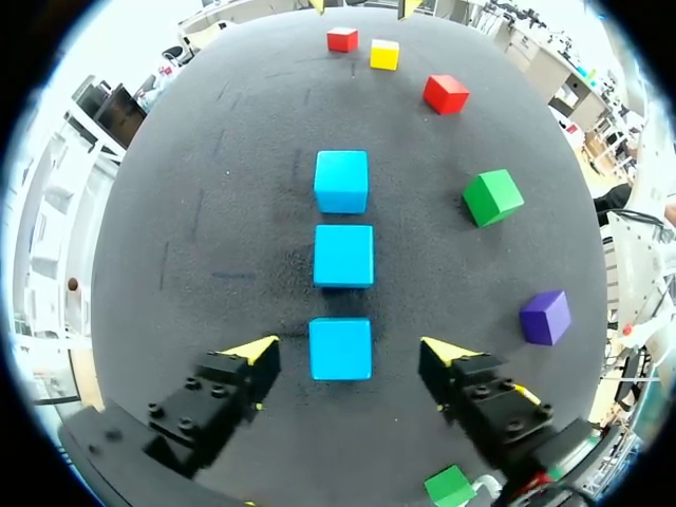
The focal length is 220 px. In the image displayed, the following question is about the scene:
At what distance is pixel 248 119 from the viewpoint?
0.17 metres

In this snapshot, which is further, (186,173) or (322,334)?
(186,173)

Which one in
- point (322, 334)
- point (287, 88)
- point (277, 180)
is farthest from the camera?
point (287, 88)

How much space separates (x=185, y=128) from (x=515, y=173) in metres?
0.36

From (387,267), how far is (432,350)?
62 mm

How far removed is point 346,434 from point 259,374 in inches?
3.37

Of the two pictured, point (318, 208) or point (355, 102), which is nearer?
point (318, 208)

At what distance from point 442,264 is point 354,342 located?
0.08m

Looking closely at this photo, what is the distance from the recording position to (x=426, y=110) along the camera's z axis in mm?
171

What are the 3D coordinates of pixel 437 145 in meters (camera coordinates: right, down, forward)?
(0.076, -0.096, 0.161)

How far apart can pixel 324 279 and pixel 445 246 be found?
0.09 metres

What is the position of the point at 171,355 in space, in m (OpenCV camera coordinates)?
(-0.146, 0.080, 0.127)

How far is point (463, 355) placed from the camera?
0.267 feet

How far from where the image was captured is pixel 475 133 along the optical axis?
0.17 m

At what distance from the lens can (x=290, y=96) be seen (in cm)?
17.6

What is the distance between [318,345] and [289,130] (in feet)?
0.56

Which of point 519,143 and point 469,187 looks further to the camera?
point 519,143

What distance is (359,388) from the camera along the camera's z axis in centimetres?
12.5

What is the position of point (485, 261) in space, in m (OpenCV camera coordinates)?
(0.100, 0.002, 0.141)

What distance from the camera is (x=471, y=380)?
6.3 centimetres

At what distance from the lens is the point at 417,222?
0.15 m

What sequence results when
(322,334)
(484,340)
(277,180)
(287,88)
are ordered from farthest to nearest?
(287,88), (277,180), (484,340), (322,334)

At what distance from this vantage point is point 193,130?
173mm
